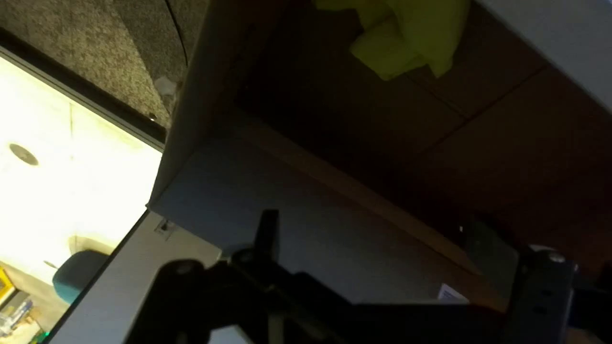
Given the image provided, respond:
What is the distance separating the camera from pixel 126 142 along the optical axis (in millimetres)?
2006

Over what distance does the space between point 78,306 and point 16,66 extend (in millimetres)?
1262

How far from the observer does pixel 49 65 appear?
1.74 m

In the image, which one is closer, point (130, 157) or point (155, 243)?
point (155, 243)

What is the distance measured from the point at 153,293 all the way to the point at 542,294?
0.10 m

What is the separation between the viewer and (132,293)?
1379 millimetres

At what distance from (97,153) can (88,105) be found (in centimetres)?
44.4

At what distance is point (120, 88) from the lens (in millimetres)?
1717

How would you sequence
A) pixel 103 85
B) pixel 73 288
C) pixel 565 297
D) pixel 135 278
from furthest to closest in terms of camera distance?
pixel 73 288, pixel 103 85, pixel 135 278, pixel 565 297

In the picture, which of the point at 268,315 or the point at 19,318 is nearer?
the point at 268,315

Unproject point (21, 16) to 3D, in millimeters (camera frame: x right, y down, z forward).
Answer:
(-1260, -692, 1546)

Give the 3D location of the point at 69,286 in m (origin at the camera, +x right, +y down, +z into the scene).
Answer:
(-2.263, 1.076, 3.338)

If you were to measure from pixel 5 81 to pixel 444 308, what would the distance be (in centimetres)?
250.6

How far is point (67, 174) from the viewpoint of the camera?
2483 mm

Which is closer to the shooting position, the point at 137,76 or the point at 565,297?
the point at 565,297

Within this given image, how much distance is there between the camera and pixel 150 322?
0.09m

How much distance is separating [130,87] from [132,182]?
82.9 centimetres

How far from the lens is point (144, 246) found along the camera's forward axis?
1473 millimetres

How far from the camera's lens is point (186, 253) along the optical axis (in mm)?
1481

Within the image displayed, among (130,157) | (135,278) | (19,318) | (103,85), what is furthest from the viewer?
(19,318)

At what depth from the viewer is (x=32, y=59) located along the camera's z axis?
1710mm

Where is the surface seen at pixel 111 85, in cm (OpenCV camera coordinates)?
(-95.9, -43.2, 171.7)

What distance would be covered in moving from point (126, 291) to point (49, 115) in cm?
128.6
